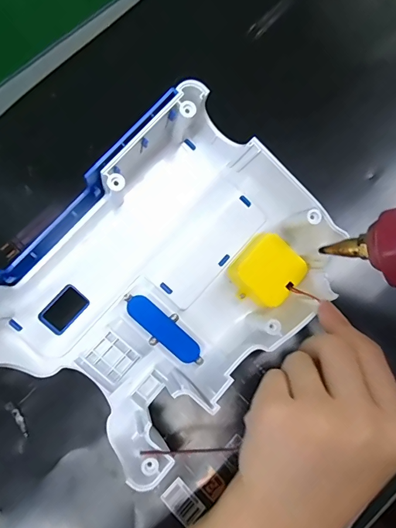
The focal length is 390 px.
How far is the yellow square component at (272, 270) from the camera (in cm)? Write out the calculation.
Edge pixels: (288, 243), (240, 298)
Actual size ≈ 4.5 cm
Apparent size = √((288 - 240)² + (298 - 243)²) = 73 px
Distance from the camera = focal length · actual size / apparent size = 390 · 4.5 / 73 = 24.0 cm
